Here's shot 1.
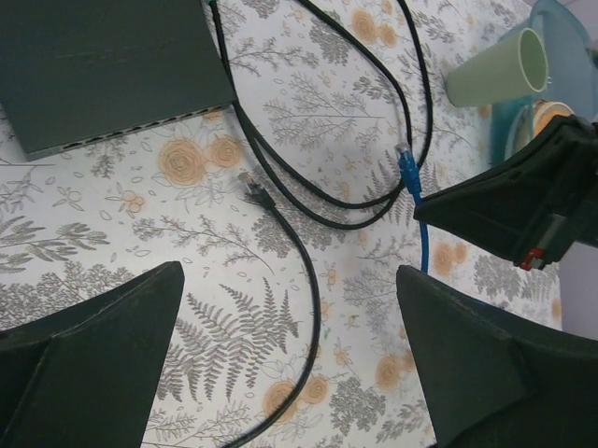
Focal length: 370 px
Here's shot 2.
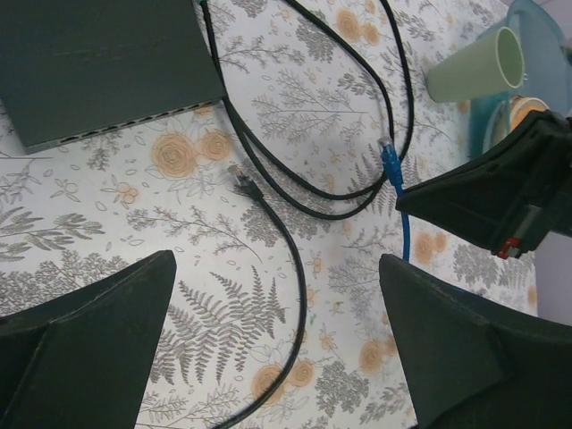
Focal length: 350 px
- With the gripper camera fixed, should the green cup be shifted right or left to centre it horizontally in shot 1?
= left
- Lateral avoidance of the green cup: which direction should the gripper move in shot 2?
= left
